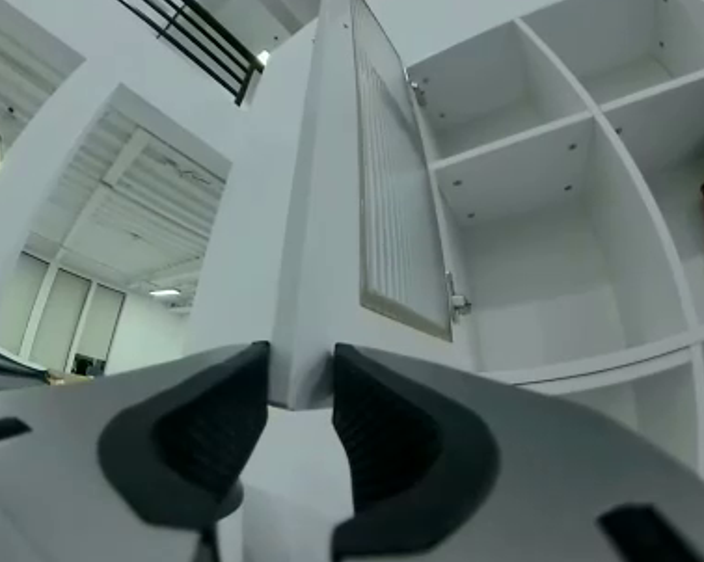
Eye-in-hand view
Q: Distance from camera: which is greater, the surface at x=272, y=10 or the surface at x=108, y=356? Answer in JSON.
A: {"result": "surface at x=108, y=356"}
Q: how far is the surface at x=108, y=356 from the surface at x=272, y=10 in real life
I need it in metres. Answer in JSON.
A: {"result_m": 6.9}
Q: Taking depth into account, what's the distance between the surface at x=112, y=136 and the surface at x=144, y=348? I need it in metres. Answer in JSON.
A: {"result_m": 5.5}
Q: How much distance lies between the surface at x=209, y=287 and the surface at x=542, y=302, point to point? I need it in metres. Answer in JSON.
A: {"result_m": 1.1}
